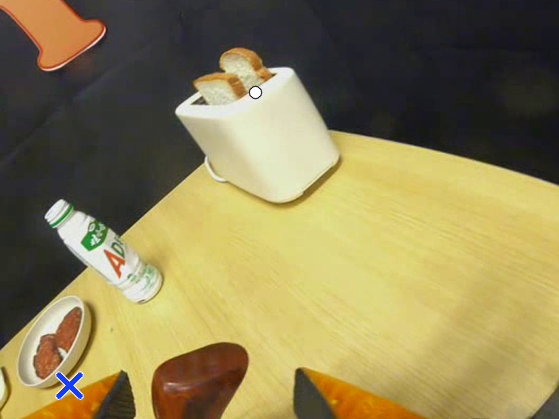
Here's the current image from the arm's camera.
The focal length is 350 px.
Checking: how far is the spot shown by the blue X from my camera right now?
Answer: 350 mm
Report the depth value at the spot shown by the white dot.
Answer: 345 mm
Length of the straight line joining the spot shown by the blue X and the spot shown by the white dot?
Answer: 507 mm
